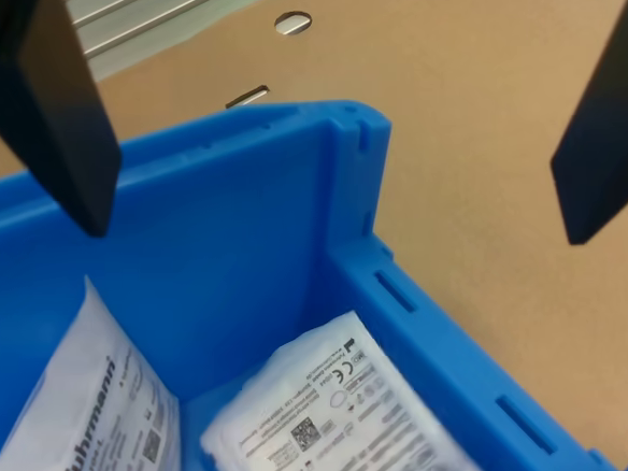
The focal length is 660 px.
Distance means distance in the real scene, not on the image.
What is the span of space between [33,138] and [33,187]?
88 mm

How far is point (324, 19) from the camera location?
0.43 meters

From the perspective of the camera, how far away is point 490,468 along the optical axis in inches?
7.98

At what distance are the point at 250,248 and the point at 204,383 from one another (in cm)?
6.6

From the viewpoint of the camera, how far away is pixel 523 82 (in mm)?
369

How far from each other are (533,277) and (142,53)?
29.2cm

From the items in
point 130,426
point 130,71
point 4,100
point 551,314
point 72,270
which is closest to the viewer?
point 4,100

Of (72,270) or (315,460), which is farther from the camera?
(315,460)

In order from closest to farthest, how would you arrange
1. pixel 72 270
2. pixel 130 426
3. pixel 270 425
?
pixel 72 270, pixel 130 426, pixel 270 425

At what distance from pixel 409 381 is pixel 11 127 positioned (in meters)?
0.16

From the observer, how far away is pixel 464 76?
0.38 metres

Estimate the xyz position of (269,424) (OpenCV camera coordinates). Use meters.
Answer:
(-0.015, 0.065, 0.228)

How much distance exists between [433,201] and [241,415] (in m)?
0.15

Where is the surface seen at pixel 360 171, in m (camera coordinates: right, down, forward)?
(0.016, -0.021, 0.220)

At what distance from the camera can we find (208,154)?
7.37 inches

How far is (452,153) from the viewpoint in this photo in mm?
344

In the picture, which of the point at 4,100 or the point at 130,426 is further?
the point at 130,426

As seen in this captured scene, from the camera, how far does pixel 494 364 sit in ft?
0.68

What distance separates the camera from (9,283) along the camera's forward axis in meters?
0.17

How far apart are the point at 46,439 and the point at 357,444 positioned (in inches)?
3.85

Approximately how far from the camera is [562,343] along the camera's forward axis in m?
0.27

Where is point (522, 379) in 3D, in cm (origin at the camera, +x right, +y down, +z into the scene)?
(8.2, 5.7, 26.4)

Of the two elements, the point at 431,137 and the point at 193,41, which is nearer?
the point at 431,137
